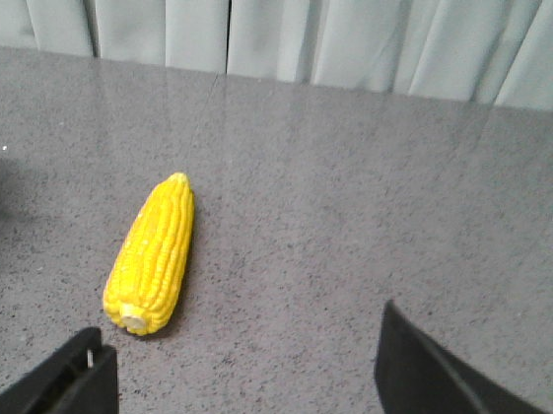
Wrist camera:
Operator: Should the end effector go left or right so it's aligned with the corn near (x=142, y=290)?
Robot: left
Operator: How far does the hand need to go straight ahead to be even with the corn near (x=142, y=290)?
Robot: around 19.9 cm
